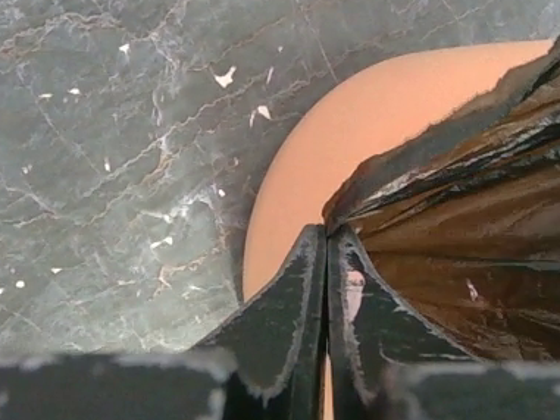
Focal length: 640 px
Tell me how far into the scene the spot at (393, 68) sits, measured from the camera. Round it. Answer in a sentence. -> Its depth is about 29 cm.
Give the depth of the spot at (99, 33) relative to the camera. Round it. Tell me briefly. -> Somewhere near 25 cm.
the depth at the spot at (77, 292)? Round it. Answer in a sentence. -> It's 27 cm away.
